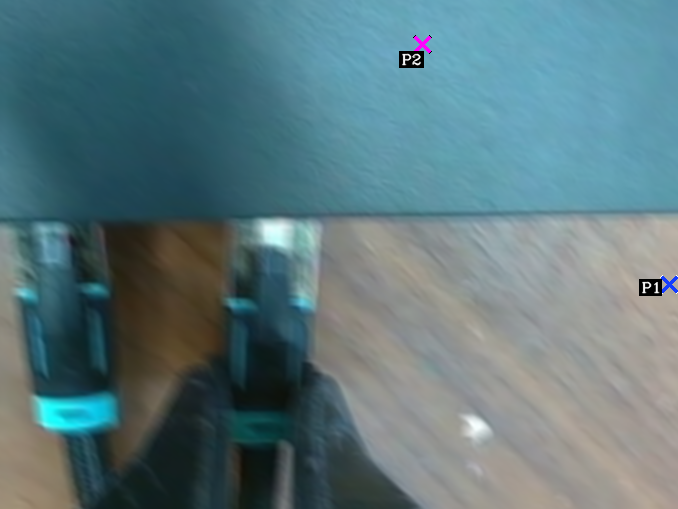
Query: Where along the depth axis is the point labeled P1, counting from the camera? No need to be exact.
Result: 16 cm
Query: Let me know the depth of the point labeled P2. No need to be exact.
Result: 12 cm
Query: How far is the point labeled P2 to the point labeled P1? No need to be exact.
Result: 7 cm
